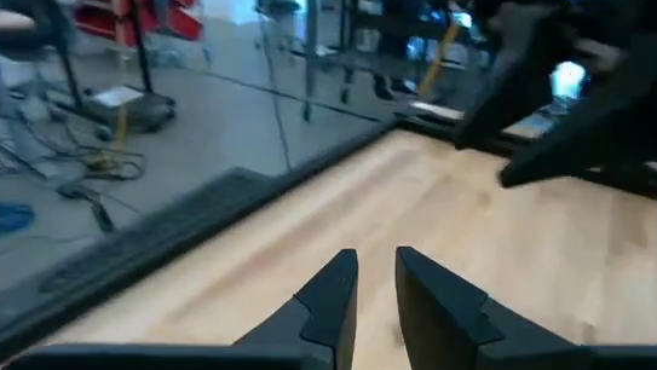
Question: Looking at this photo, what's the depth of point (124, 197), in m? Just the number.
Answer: 1.96

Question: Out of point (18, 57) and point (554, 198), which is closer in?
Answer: point (554, 198)

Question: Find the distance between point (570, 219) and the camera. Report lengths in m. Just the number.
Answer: 0.49

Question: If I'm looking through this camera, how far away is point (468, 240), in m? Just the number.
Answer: 0.44

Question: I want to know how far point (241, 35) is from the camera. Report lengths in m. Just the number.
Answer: 5.11

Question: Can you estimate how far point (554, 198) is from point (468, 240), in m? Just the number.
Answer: 0.18

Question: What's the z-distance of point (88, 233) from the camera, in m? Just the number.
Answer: 1.69

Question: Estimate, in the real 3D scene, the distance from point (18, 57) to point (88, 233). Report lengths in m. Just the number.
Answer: 1.68

